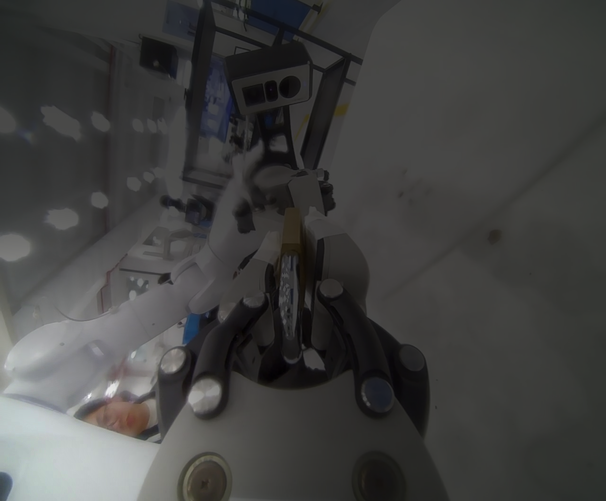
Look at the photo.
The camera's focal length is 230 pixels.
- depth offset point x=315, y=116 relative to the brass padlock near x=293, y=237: 1513 mm
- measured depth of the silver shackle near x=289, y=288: 98 mm
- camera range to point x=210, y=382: 60 mm
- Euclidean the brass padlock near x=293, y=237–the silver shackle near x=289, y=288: 24 mm
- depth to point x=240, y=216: 208 mm
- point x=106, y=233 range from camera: 4394 mm
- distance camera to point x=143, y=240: 4774 mm
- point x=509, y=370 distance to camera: 168 mm
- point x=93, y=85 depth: 3356 mm
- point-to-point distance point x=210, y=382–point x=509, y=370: 235 mm
